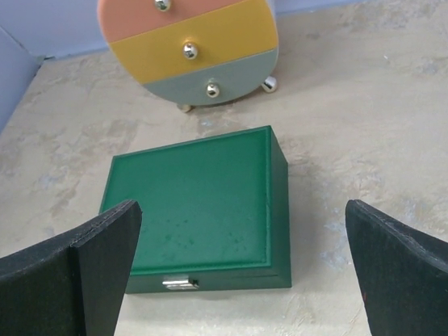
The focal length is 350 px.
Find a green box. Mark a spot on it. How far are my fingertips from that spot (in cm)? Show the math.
Where the fingertips would meet: at (241, 206), depth ~ 15.0 cm
Green box: at (207, 184), depth ~ 40.7 cm
Ahead = object depth - fingertip depth = 40.7 - 15.0 = 25.7 cm
Right of the fingertips ~ -4.3 cm
Down from the fingertips ~ 0.1 cm
Distance = sqrt(ahead**2 + right**2 + down**2) = sqrt(25.7**2 + (-4.3)**2 + 0.1**2) = 26.1 cm
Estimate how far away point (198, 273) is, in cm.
36.1
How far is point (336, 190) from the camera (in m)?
0.45
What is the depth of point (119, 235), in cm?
12.4
